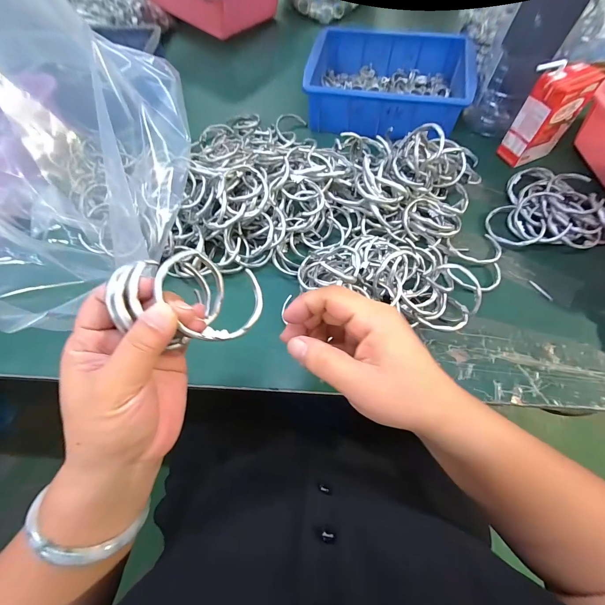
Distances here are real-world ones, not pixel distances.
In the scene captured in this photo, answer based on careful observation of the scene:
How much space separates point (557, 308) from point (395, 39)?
1.577 ft

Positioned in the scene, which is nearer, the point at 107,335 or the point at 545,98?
the point at 107,335

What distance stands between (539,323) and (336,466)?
0.929 feet

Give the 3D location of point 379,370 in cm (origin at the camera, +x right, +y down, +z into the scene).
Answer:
(4.5, 4.0, 17.6)

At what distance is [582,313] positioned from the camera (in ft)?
1.119

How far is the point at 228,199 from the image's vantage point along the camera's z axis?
0.347 m

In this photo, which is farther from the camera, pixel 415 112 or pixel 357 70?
pixel 357 70

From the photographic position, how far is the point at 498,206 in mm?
410

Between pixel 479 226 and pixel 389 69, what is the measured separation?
1.126 feet

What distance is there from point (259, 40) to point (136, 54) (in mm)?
416

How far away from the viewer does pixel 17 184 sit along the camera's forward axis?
0.373 m

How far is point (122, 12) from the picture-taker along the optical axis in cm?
54.9

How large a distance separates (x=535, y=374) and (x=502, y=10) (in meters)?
0.533

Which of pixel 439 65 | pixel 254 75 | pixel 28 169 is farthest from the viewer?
pixel 254 75

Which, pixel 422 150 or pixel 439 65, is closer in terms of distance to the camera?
pixel 422 150

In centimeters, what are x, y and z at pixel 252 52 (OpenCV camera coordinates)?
(-10.4, -51.9, 62.1)

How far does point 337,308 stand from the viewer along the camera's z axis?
0.621 feet

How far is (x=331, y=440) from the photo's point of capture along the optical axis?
36.7cm

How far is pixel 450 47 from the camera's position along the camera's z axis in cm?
48.2

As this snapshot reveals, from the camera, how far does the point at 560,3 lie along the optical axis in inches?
14.58

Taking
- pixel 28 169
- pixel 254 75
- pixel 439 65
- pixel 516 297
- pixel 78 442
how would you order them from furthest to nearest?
pixel 254 75 → pixel 439 65 → pixel 28 169 → pixel 516 297 → pixel 78 442

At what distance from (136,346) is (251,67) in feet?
2.159

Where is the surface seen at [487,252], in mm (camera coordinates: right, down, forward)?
(235, -63, 381)
